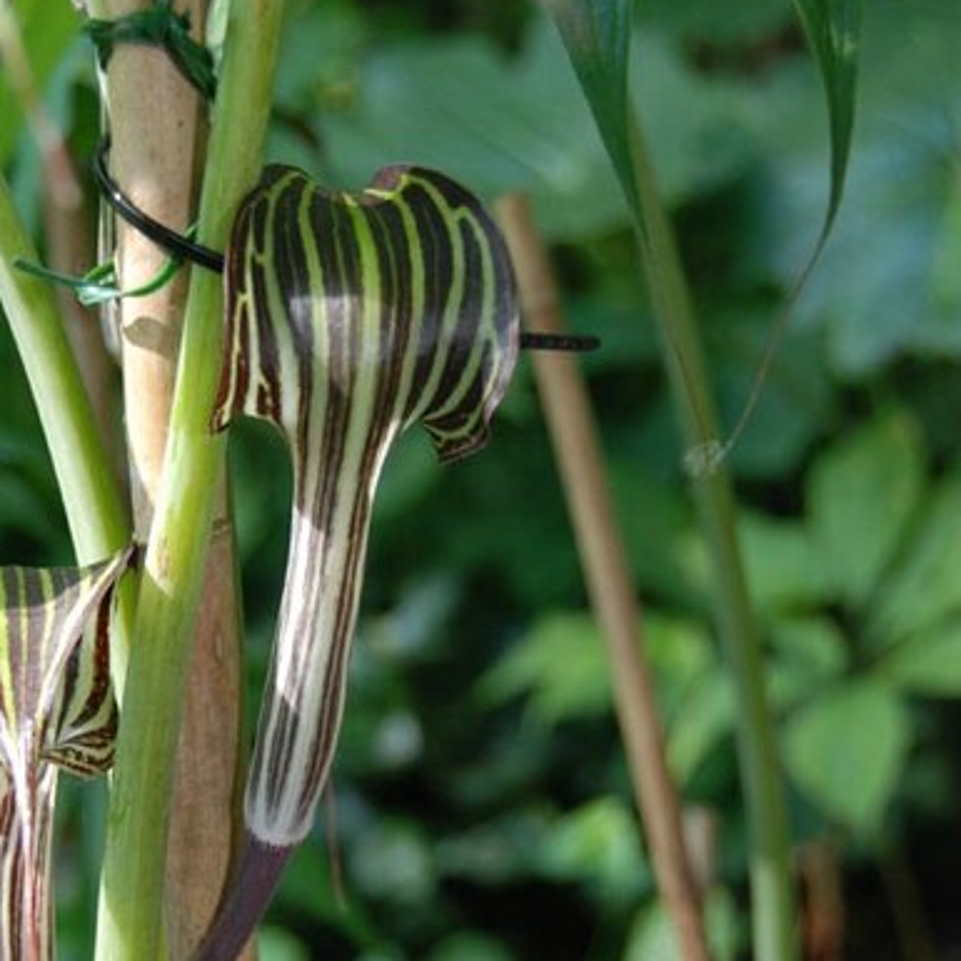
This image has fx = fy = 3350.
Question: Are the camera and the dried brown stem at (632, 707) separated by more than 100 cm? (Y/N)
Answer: N

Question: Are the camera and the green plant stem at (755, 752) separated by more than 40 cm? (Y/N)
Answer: Y

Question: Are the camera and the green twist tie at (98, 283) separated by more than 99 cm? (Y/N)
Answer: N

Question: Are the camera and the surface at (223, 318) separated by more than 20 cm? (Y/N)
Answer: Y

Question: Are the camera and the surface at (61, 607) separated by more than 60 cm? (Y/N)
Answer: N

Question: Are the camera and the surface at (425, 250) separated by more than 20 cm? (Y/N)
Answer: Y

